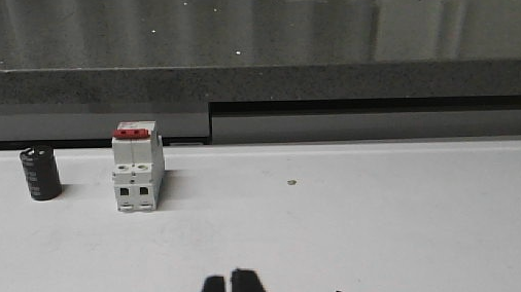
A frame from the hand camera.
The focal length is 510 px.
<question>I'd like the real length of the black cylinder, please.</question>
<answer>Best guess, 0.051 m.</answer>
